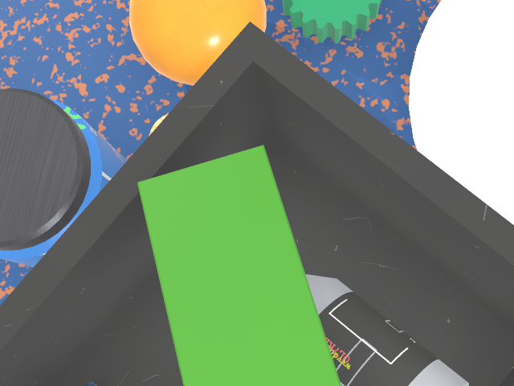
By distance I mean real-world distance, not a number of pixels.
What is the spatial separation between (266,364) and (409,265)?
0.570 feet

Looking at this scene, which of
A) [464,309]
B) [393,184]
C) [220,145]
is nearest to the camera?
[393,184]

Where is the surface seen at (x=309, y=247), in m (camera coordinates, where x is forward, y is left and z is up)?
(0.415, -0.028, -0.029)

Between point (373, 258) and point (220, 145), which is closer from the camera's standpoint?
point (220, 145)

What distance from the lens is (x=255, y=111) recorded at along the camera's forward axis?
14.45 inches

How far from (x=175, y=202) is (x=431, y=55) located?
0.196 metres

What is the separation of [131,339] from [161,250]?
15.3 cm

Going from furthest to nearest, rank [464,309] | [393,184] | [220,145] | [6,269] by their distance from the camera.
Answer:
[6,269]
[464,309]
[220,145]
[393,184]

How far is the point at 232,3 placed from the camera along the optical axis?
0.382 m

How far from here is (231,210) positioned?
0.919 feet

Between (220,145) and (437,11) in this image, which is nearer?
(220,145)

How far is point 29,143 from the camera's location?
0.326m

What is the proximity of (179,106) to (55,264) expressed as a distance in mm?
80

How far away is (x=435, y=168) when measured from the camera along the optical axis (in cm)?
29.9

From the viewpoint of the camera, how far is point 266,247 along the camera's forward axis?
0.893 ft

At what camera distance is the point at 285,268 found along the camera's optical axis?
268mm

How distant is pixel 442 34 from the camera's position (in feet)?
1.365

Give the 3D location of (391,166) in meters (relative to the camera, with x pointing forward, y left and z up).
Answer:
(0.301, -0.053, 0.010)

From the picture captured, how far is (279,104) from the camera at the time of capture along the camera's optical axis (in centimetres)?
34.6

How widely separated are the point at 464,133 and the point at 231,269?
19.6 centimetres

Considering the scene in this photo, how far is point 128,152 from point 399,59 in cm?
16.2

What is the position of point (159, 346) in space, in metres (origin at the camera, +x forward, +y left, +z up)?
(0.411, 0.052, -0.082)

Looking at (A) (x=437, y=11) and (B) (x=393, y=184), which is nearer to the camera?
(B) (x=393, y=184)
